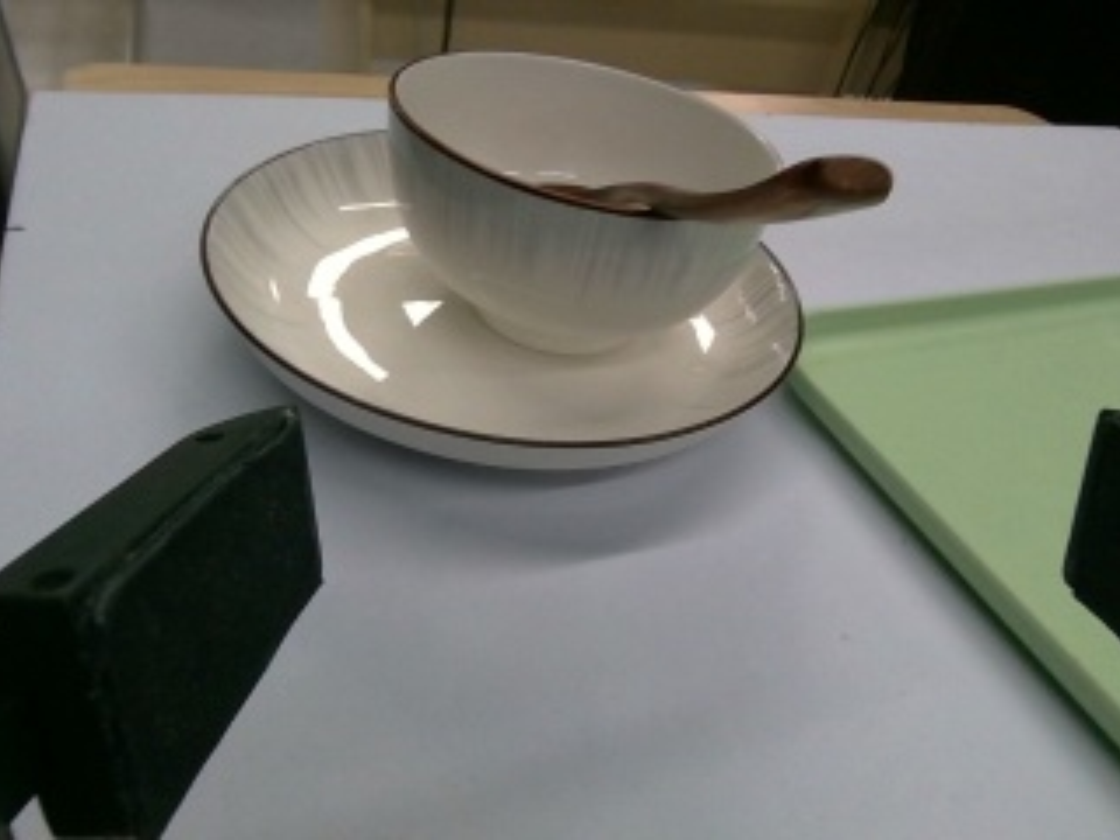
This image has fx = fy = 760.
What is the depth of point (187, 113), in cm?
34.3
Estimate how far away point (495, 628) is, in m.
0.18
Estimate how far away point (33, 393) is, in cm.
20.1
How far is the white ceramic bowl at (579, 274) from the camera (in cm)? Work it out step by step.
True span ~ 9.8 cm
Opposite edges: (393, 163), (749, 252)
Span in pixels = sqrt((749 - 393)**2 + (252 - 163)**2) = 367 px
Depth = focal length * true span / span in pixels = 760 * 9.8 / 367 = 20.3 cm
